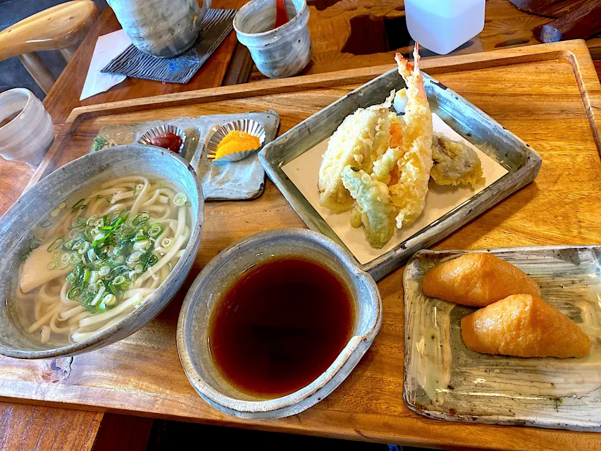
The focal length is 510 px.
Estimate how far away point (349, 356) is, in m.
0.265
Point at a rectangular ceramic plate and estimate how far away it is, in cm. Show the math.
Position in the image: (452, 116)
Edge pixels: (259, 159), (539, 159)
Size in pixels = 539 - 259 = 280 px
Actual size ≈ 20.9 cm
Distance from the camera = focal length * actual size / size in pixels = 510 * 20.9 / 280 = 38.1 cm
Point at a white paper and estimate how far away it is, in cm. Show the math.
Position in the image: (432, 209)
Edge pixels: (312, 203), (507, 171)
Size in pixels = sqrt((507 - 312)^2 + (203 - 171)^2) = 198 px
Actual size ≈ 14.1 cm
Distance from the camera = focal length * actual size / size in pixels = 510 * 14.1 / 198 = 36.3 cm
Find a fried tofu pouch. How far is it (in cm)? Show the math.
Position in the image: (524, 329)
Edge pixels: (461, 323), (589, 338)
Size in pixels = sqrt((589 - 461)^2 + (338 - 323)^2) = 129 px
Actual size ≈ 7.1 cm
Distance from the camera = focal length * actual size / size in pixels = 510 * 7.1 / 129 = 28.1 cm
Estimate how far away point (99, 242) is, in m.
0.347
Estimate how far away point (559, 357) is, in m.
0.280
